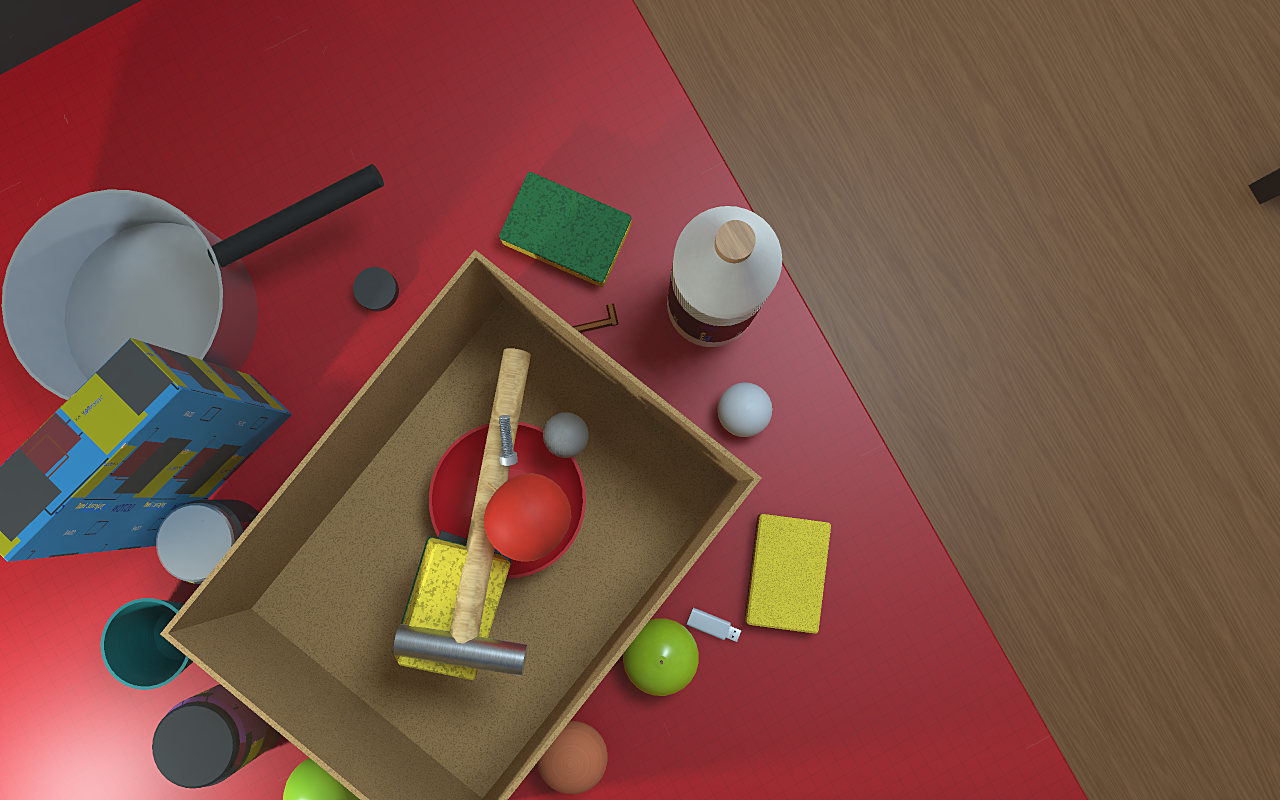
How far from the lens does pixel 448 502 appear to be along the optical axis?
3.957 ft

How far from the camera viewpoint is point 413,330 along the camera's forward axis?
1.019 m

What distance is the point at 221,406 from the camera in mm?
1040

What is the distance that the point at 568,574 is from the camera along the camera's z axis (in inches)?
48.03

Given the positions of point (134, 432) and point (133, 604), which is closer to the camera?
point (134, 432)

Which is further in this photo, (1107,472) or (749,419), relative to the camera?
(1107,472)

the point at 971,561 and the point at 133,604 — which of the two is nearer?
the point at 133,604

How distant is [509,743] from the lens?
1207 millimetres

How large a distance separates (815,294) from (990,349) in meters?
0.293

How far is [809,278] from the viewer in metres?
2.002

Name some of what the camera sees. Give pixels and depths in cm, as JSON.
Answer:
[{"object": "ball", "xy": [565, 435], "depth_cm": 114.5}, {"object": "sponge", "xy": [787, 573], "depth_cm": 119.8}]

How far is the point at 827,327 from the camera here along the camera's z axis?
1996 mm

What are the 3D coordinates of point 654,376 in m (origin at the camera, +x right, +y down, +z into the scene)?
(0.014, -0.023, 1.238)

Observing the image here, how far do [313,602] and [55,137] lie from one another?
53.6 centimetres

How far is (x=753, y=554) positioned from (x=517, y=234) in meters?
0.388

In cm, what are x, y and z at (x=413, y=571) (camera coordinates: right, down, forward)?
(-22.2, 16.8, 122.0)

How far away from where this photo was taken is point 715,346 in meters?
1.237

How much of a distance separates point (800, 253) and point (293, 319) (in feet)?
3.234
